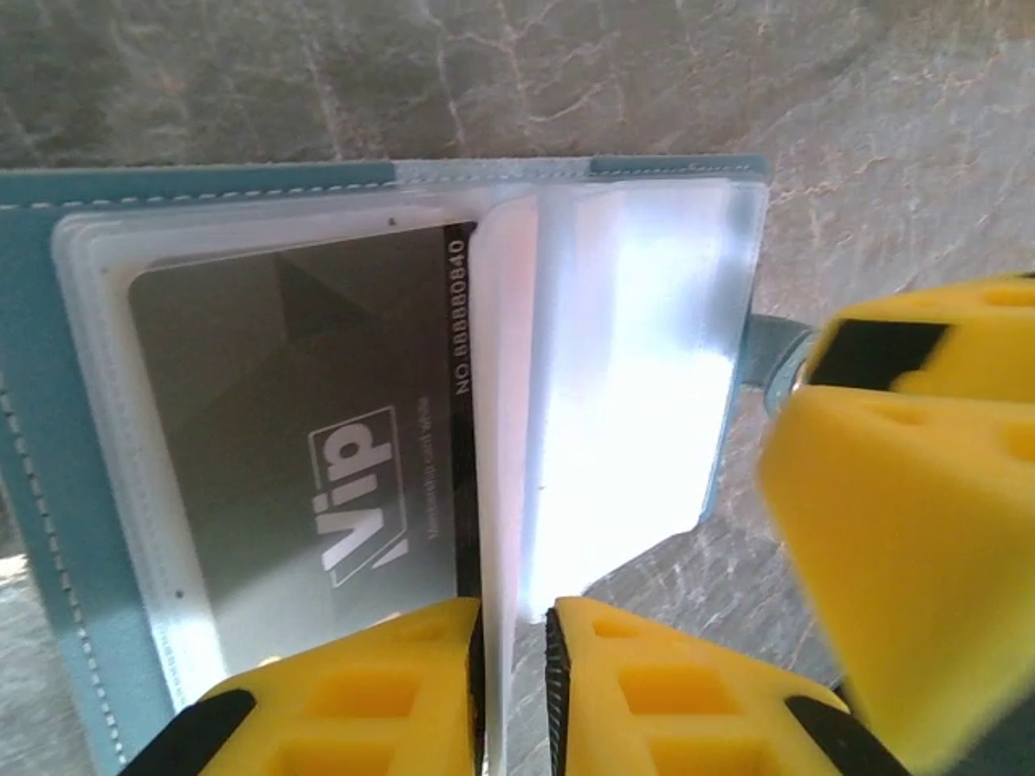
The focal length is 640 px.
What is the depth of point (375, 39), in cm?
9.4
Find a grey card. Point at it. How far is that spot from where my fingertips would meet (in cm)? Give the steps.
Where the fingertips would meet: at (517, 625), depth ≈ 9.4 cm
Grey card: at (311, 367), depth ≈ 9.2 cm
Ahead = object depth − fingertip depth = 9.2 − 9.4 = -0.2 cm
Right of the fingertips ≈ -3.0 cm
Down from the fingertips ≈ -3.8 cm
Total distance = √(ahead² + right² + down²) = √((-0.2)² + (-3.0)² + (-3.8)²) = 4.8 cm
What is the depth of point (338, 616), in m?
0.108
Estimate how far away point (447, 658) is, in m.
0.070
